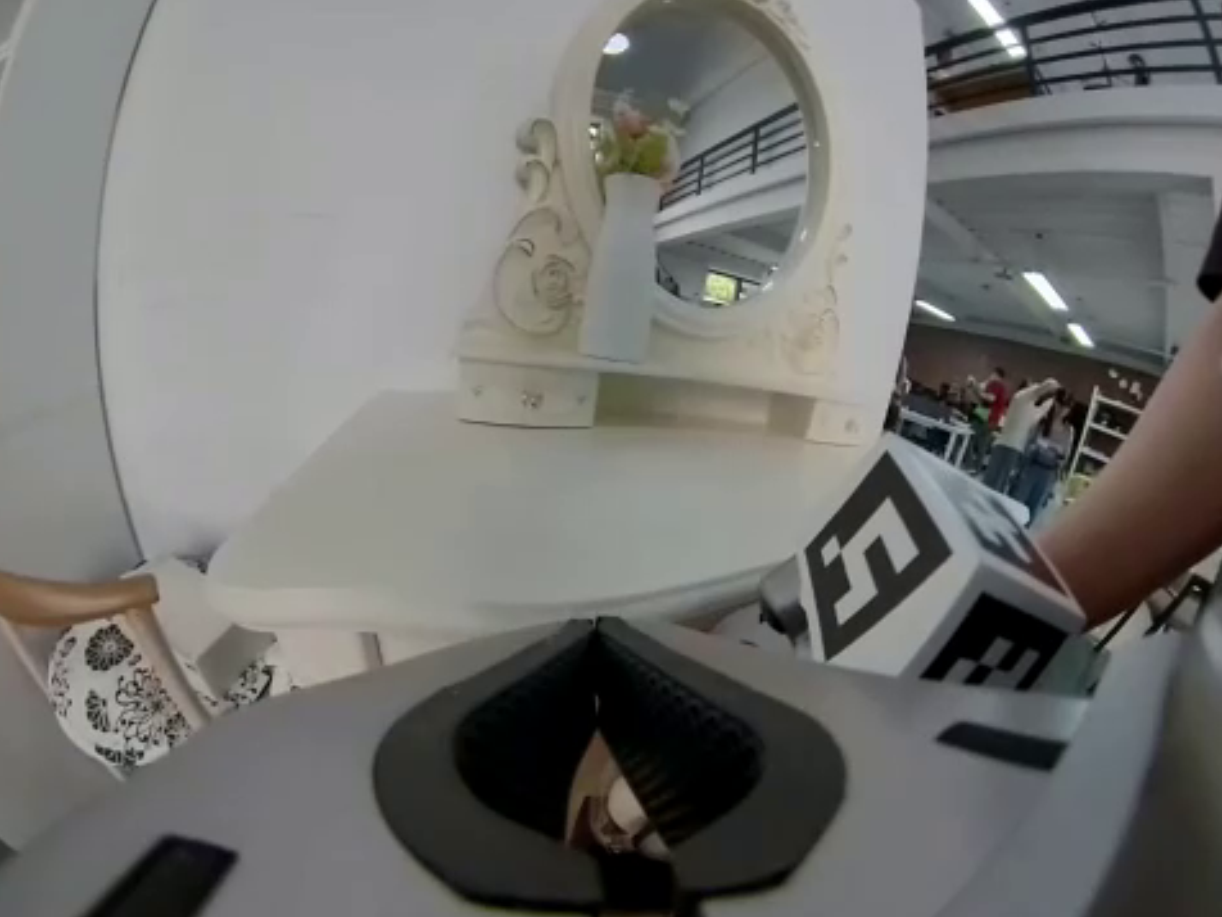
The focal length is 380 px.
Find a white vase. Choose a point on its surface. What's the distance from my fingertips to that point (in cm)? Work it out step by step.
Where the fingertips would meet: pixel (621, 618), depth ≈ 11.0 cm
White vase: pixel (622, 270), depth ≈ 47.0 cm
Ahead = object depth − fingertip depth = 47.0 − 11.0 = 36.0 cm
Right of the fingertips ≈ 2.7 cm
Down from the fingertips ≈ -27.1 cm
Total distance = √(ahead² + right² + down²) = √(36.0² + 2.7² + (-27.1)²) = 45.1 cm
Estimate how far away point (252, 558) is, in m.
0.172
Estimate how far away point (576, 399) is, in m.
0.479
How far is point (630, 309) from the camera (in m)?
0.485
